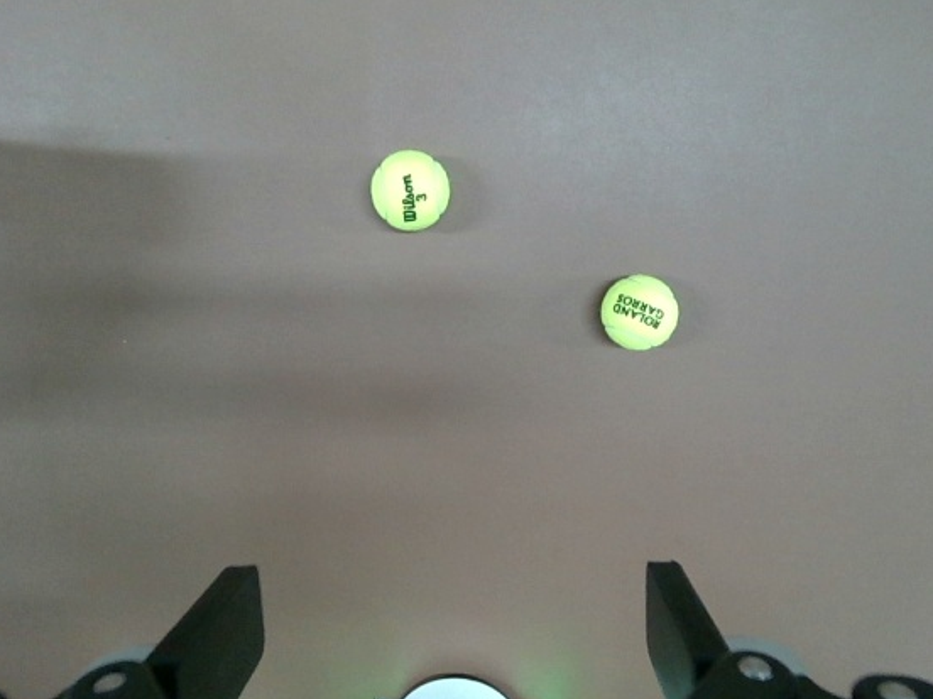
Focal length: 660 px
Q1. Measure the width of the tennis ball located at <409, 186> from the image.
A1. The physical width of the tennis ball located at <409, 186> comes out to 6.6 centimetres.

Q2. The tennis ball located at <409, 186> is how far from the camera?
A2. The depth of the tennis ball located at <409, 186> is 54.8 centimetres.

